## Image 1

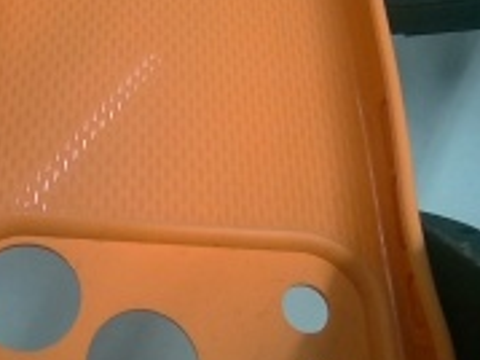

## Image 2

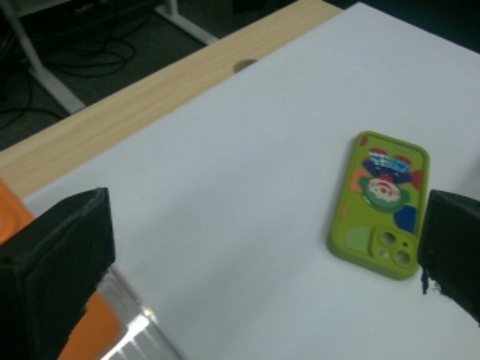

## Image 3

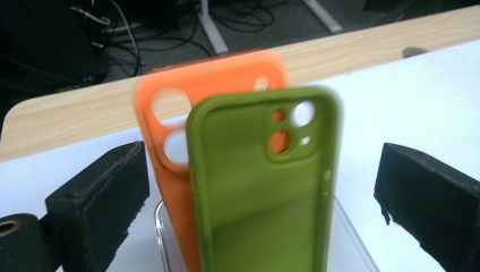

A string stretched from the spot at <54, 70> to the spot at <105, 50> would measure 0.312 meters.
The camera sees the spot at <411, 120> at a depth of 0.271 meters.
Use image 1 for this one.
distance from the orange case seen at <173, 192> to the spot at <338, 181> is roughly 0.026 meters
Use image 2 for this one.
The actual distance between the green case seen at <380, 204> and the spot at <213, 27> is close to 1.691 meters.
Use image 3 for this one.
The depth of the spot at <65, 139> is 0.261 meters.
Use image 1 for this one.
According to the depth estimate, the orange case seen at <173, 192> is 0.085 meters from the camera.
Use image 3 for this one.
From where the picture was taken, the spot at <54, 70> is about 1.034 meters away.
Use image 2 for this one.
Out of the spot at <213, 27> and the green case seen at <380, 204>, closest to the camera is the green case seen at <380, 204>.
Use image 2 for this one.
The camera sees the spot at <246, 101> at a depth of 0.386 meters.
